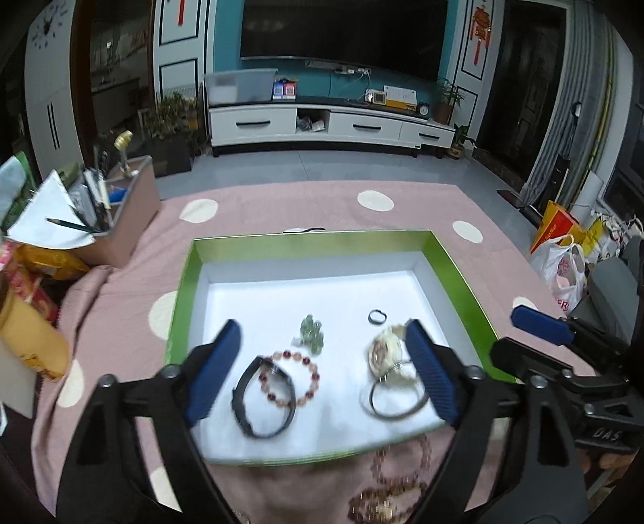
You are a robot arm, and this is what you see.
Estimate the real-world distance between the spot at [242, 57] and the spot at [383, 363]. [meters]

about 1.98 metres

What's the camera's distance to the green-rimmed white tray near [314, 244]? [meters]

about 0.26 metres

Length of the straight line joining the pink organizer box near [117, 210] and the green-rimmed white tray near [314, 244]? [meters]

about 0.29 metres

Camera-wise, the spot at [265, 177] or the pink organizer box near [117, 210], which is closer?

the pink organizer box near [117, 210]

If I drew a straight line from the spot at [209, 162] to the spot at [426, 152], how long would it be? [meters]

about 1.90 metres

Is the spot at [209, 162] nearer than 2.6 metres to the camera or not? Yes or no?

yes

